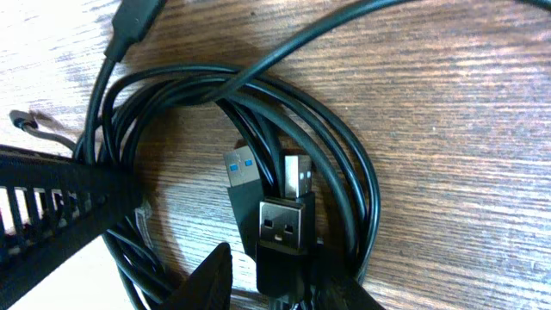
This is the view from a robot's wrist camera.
- claw tip to the plug at (136,13) distance: 10 centimetres
